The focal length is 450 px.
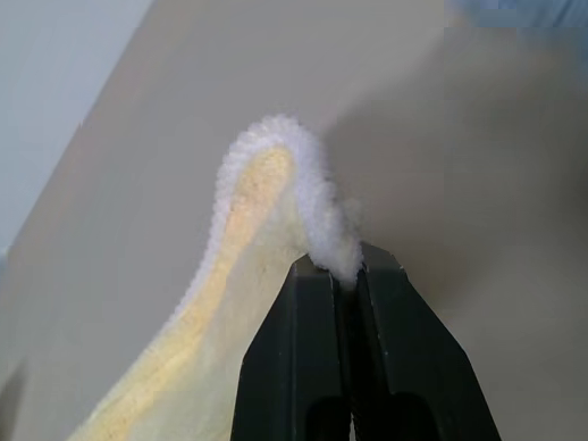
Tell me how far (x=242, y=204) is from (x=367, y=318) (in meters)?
0.073

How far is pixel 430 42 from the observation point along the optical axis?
0.173 meters

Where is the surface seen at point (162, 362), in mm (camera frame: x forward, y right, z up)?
(189, -56, -60)

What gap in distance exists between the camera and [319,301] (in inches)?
2.78

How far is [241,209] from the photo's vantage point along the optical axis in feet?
0.442

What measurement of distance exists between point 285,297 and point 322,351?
0.044 ft

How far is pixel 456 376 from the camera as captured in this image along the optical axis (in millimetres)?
62

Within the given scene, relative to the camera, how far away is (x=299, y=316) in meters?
0.068

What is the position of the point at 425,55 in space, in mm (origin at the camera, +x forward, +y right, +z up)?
(173, 51, 64)

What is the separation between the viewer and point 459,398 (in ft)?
0.196

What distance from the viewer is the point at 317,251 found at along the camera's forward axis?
81 mm

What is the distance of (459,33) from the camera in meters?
0.162

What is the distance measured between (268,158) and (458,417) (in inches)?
3.40

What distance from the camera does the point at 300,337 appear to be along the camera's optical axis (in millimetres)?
65

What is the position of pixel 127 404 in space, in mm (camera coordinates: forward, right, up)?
(208, -78, -86)
